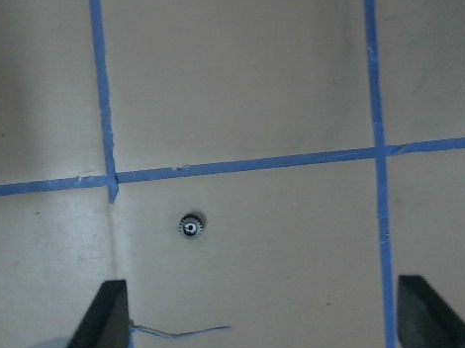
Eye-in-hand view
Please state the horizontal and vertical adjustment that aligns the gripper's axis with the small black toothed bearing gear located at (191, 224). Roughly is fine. 44 mm to the left, then 64 mm down
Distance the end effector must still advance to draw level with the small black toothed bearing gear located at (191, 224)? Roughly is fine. 255 mm
